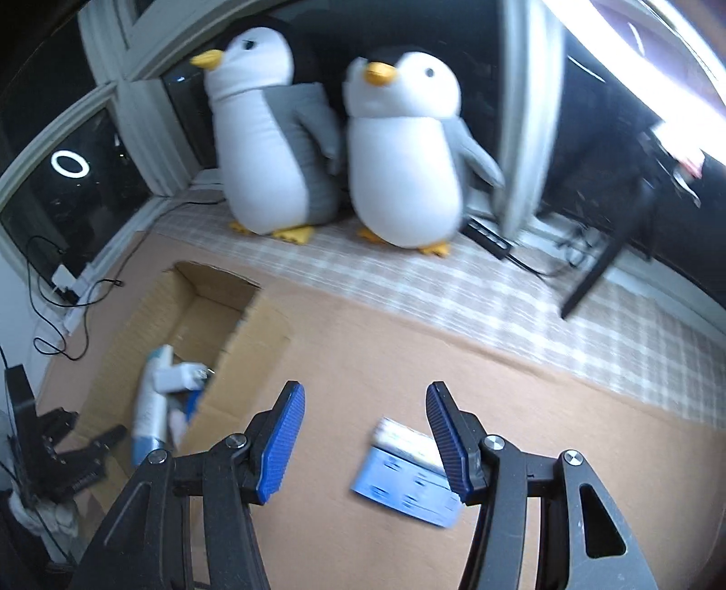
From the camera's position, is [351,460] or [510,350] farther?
[510,350]

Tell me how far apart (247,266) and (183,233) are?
8.78 inches

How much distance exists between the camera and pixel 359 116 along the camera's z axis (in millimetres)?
206

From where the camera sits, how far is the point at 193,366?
22.2cm

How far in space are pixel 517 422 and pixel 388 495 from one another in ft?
0.375

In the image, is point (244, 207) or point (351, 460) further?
point (244, 207)

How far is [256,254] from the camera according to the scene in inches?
13.45

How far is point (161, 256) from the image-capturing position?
392mm

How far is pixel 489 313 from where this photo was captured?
24.6cm

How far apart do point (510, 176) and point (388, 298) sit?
0.612ft

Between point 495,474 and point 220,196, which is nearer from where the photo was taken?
point 495,474

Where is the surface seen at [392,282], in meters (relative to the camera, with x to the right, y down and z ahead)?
(0.028, -0.033, 0.282)

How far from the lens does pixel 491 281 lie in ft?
0.870

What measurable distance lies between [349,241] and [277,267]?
0.091 metres

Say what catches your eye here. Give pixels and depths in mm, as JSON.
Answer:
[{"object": "blue-and-white flat packet", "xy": [409, 481], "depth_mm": 172}]

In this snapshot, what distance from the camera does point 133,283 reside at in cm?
37.1

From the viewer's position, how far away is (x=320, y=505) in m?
0.175

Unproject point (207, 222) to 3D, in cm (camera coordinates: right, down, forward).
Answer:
(-27.8, -16.4, 42.0)
